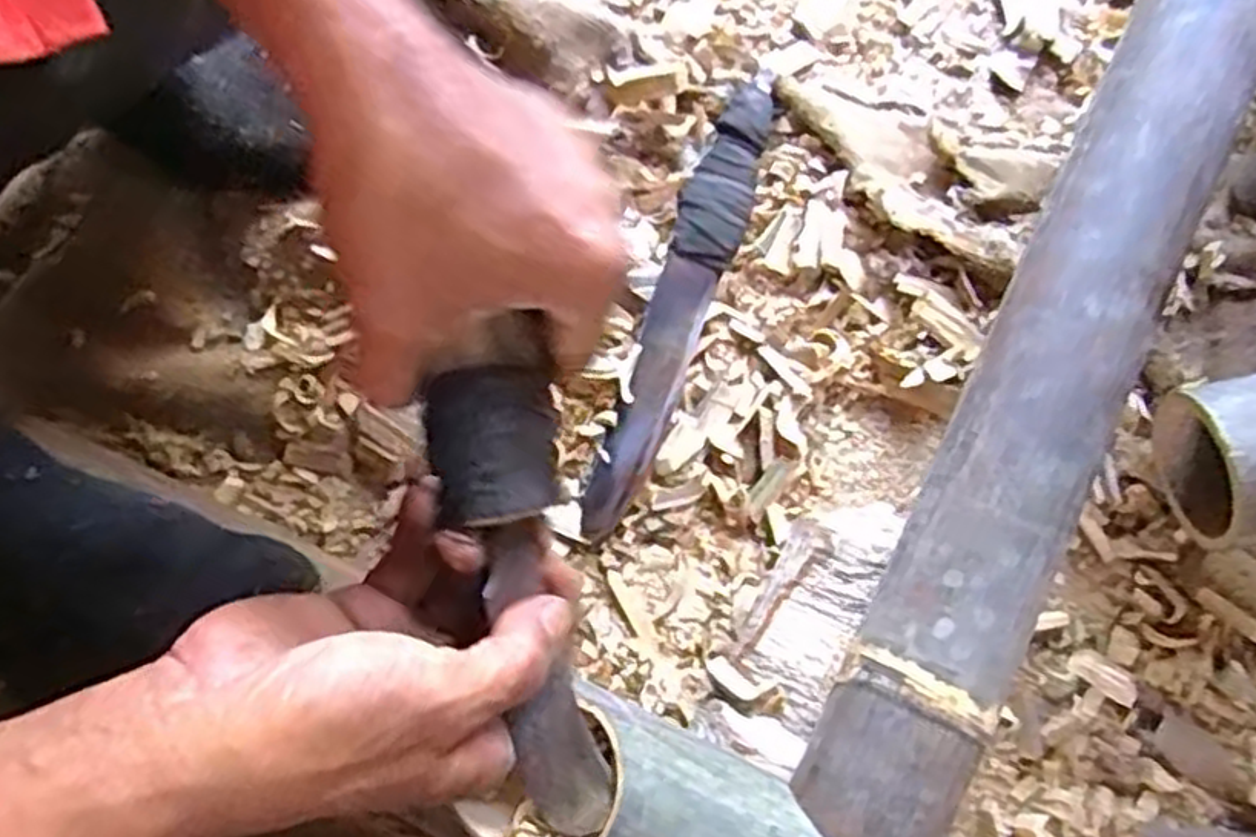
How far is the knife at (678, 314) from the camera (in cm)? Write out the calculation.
Opposite edges: (758, 77), (600, 545)
True size across the view ≈ 26.6 cm
Apparent size = √((758 - 600)² + (545 - 77)²) = 494 px
Focal length ≈ 1010 px
Distance = focal length · true size / apparent size = 1010 · 26.6 / 494 = 54.4 cm
